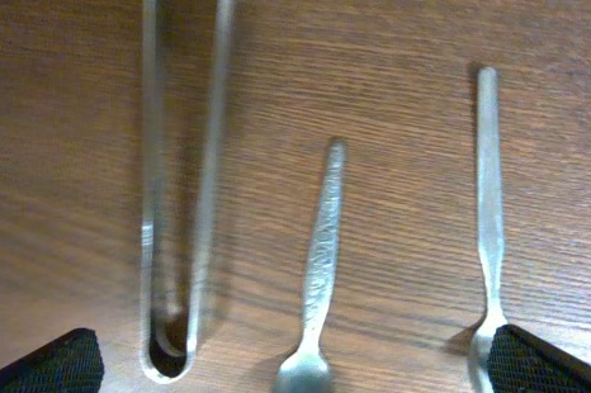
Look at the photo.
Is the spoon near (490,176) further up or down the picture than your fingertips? The spoon near (490,176) is further up in the picture.
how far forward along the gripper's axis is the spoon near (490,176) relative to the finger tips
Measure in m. 0.079 m along the approach axis.
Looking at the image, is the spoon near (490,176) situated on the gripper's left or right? For the spoon near (490,176), it's right.
